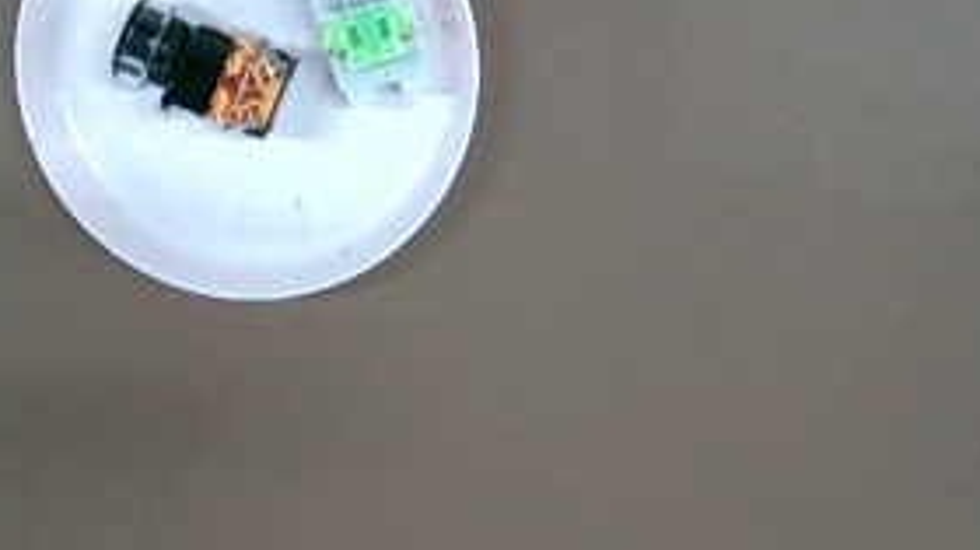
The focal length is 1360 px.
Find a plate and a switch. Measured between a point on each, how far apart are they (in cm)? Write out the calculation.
Plate: pixel (239, 218), depth ≈ 56.4 cm
Switch: pixel (204, 71), depth ≈ 52.6 cm
Offset across the image ≈ 5.7 cm
Depth offset = 56.4 - 52.6 = 3.8 cm
Total distance = √(offset across the image² + depth offset²) = √(5.7² + 3.8²) = 6.9 cm
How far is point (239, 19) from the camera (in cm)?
54.9
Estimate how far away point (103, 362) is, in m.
0.581
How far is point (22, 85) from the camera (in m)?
0.540
